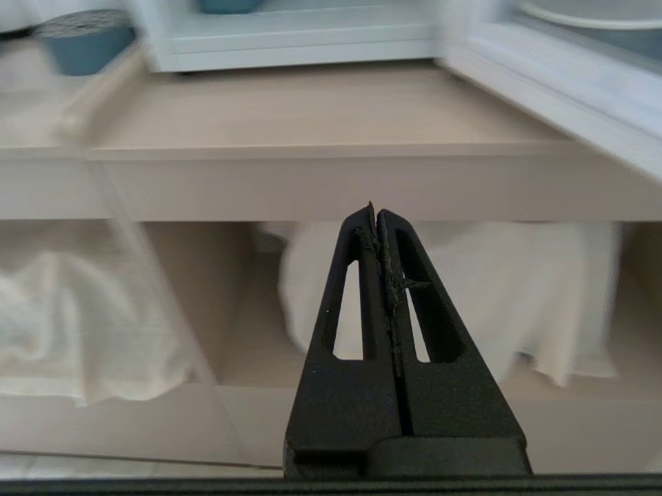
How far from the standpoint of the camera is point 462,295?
0.69m

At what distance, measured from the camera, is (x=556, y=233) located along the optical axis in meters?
0.61

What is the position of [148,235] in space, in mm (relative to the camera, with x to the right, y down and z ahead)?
(-228, -17, 566)

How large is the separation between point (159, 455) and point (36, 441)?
0.957ft

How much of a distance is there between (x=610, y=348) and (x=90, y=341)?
925 millimetres

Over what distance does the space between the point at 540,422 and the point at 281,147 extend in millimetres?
688

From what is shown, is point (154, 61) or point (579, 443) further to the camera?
point (579, 443)

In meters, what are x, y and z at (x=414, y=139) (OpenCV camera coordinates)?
(0.078, -0.103, 0.423)

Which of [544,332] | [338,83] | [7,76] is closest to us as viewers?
[338,83]

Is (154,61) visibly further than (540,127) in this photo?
Yes

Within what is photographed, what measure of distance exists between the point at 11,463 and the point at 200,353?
2.586ft

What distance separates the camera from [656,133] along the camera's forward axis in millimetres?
310

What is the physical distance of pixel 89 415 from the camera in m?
0.93

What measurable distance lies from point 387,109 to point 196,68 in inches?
9.56

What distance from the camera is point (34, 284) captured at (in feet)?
2.57

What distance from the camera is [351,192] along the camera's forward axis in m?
0.47

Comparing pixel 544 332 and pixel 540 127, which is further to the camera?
pixel 544 332

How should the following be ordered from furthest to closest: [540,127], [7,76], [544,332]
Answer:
[544,332] > [7,76] > [540,127]

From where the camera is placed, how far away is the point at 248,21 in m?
0.54

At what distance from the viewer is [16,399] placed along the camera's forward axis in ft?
2.96

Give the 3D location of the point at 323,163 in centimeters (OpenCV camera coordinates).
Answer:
(-0.8, -8.4, 44.4)

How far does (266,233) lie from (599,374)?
67.9 cm

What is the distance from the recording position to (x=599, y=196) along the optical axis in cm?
44.4
